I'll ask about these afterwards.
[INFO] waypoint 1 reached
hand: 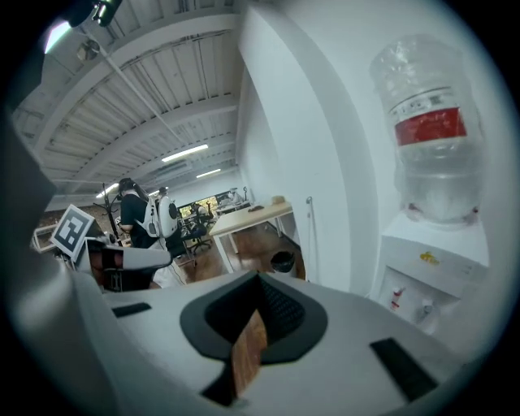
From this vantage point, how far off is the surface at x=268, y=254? around 6.2 ft
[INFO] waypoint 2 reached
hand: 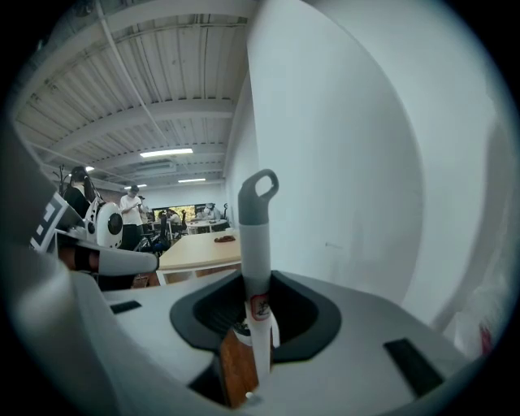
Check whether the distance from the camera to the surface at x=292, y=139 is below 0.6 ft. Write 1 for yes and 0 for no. 0
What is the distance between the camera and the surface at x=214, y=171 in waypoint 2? around 14.3 ft
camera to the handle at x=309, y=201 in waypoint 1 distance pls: around 2.2 ft
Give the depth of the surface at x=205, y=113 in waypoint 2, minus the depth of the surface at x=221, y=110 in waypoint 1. -1.0 ft
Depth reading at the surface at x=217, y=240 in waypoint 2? around 4.1 ft
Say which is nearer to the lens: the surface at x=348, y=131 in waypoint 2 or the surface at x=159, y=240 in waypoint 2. the surface at x=348, y=131 in waypoint 2
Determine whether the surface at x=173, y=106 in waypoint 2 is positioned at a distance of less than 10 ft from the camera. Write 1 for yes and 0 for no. 1
